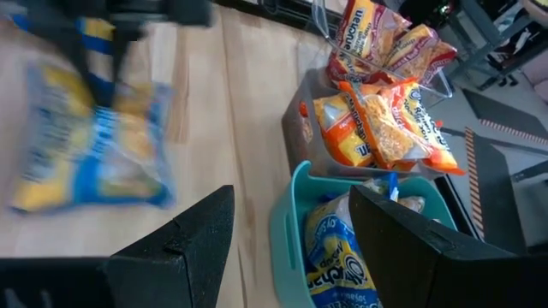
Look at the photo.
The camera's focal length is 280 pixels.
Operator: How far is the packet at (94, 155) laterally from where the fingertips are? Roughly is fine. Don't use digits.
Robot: Left: one hundred seventy millimetres
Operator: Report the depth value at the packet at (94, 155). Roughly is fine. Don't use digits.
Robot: Two hundred forty-eight millimetres
